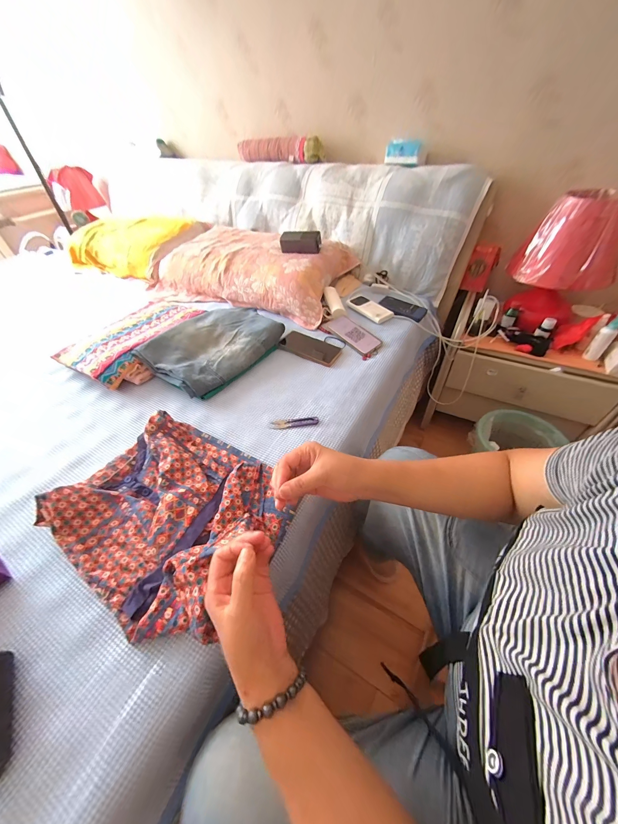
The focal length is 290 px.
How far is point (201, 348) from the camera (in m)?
0.72
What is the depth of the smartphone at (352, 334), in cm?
80.7
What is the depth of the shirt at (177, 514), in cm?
45.4
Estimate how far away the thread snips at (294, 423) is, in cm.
61.6
